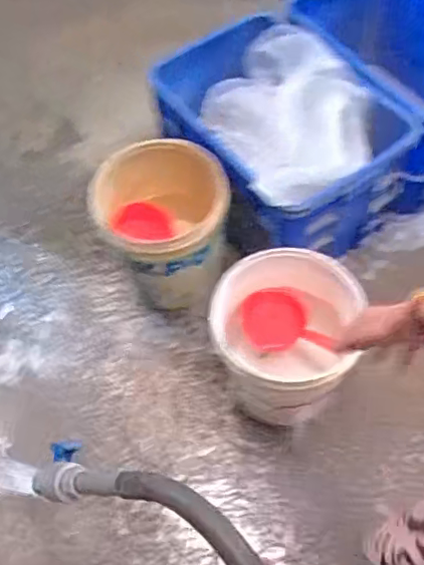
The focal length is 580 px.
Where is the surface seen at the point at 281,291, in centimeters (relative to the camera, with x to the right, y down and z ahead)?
(15.1, 2.0, 125.4)

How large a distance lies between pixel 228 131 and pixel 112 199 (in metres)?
0.348

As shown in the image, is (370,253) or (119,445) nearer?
(119,445)

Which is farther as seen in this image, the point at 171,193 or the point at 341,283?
the point at 171,193

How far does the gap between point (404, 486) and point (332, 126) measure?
2.722ft

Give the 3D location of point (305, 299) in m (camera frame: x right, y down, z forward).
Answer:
(0.203, 0.037, 1.259)

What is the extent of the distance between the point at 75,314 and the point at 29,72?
27.37 inches

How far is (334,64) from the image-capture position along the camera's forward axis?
4.472 feet

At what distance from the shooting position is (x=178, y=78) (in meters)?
1.533

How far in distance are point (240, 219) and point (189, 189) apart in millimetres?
206

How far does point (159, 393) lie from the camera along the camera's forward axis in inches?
56.22

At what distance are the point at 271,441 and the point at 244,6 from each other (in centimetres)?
163.9

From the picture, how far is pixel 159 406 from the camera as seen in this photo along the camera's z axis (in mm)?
1410

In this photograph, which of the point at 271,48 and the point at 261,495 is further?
the point at 271,48

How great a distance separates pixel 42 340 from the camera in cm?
152.2

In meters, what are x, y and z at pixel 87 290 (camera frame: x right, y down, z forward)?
(-0.338, 0.022, 1.584)

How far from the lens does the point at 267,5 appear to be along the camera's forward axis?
221.5 centimetres

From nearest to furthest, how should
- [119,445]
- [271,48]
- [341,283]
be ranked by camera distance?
[341,283], [119,445], [271,48]

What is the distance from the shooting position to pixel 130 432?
53.95 inches

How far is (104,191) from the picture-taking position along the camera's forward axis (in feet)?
4.937

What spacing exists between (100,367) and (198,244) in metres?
0.434

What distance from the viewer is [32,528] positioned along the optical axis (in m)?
1.272

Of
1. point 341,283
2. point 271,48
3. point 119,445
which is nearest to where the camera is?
point 341,283
